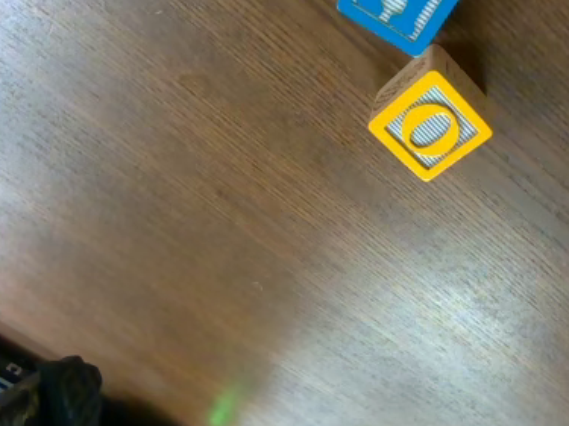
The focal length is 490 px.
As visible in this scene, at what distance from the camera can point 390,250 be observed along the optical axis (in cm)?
22.9

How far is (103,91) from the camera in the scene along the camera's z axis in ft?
0.726

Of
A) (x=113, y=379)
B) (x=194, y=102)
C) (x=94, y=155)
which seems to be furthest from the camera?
(x=113, y=379)

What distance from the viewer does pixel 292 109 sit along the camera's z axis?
201 millimetres

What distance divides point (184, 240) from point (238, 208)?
4.0cm

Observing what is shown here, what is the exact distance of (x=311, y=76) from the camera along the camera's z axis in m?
0.191

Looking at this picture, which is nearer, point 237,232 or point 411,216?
point 411,216

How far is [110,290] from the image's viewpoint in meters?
0.302

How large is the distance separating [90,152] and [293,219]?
3.97 inches

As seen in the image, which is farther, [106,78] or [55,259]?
[55,259]

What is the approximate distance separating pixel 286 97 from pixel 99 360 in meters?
0.246

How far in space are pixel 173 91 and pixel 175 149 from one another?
2.8cm

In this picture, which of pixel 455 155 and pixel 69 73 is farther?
pixel 69 73

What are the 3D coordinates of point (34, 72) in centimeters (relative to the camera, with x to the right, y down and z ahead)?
(-10.8, -6.1, 22.5)

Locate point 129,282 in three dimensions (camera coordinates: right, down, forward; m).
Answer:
(-0.087, 0.040, 0.294)

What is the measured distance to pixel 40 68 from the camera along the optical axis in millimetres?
224

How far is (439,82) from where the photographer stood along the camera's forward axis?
5.83 inches

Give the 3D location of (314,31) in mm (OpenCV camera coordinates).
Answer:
(11, -67, 180)

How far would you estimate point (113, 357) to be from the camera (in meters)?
0.345

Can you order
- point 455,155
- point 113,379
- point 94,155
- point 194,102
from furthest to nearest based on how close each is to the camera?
point 113,379 > point 94,155 > point 194,102 > point 455,155

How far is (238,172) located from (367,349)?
0.411 feet

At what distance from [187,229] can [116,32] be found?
0.098 m

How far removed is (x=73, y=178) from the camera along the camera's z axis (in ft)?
0.842
